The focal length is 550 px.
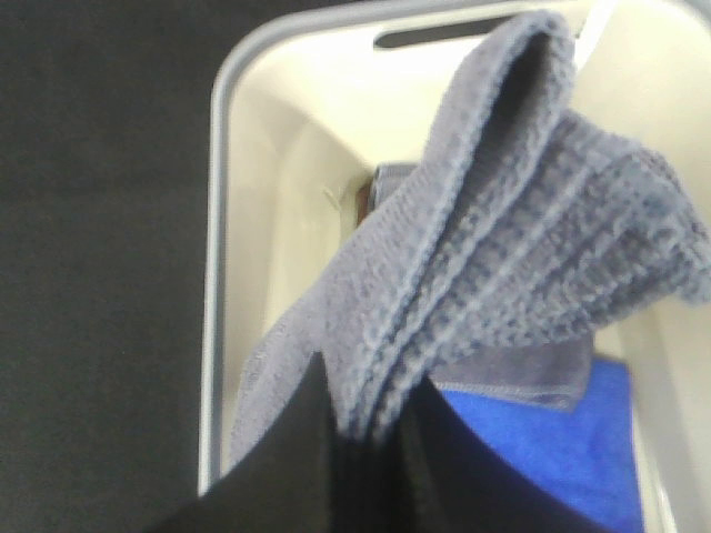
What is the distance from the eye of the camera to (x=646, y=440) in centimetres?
39.7

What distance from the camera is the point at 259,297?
0.306 m

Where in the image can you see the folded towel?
[522,243]

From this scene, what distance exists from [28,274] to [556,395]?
0.462m

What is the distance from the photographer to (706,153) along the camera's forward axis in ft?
1.005

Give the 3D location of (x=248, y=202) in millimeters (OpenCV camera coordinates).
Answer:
(-58, -24, 302)

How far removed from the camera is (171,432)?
451 millimetres

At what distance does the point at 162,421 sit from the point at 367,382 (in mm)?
414

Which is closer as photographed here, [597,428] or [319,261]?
[597,428]

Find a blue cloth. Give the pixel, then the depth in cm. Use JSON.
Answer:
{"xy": [556, 444], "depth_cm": 38.5}

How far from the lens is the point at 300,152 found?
0.394 meters

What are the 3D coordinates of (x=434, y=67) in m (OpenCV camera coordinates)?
(0.048, -0.110, 0.339)

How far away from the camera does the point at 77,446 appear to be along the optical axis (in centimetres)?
45.9

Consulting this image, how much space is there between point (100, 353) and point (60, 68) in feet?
1.013

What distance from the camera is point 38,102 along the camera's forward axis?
0.574 metres

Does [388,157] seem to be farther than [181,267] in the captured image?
No

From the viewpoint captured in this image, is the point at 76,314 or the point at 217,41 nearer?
the point at 76,314

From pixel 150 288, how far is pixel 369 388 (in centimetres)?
44.1

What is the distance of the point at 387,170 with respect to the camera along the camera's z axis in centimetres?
44.6
